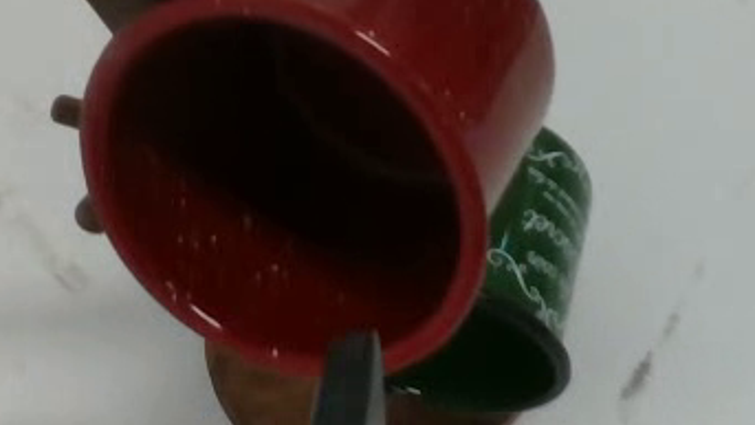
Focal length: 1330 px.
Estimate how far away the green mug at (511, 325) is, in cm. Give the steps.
Real span ≈ 8.7 cm
Edges: (462, 408), (591, 193)
Apparent span = sqrt((591 - 462)^2 + (408 - 193)^2) = 251 px
Depth = focal length * real span / apparent span = 1330 * 8.7 / 251 = 46.1 cm
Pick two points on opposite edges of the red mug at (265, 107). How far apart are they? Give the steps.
Real span ≈ 9.1 cm
Edges: (106, 51), (500, 191)
Apparent span = sqrt((500 - 106)^2 + (191 - 51)^2) = 418 px
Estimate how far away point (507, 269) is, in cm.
41.2
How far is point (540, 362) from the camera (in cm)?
43.6
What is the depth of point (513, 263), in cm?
41.5
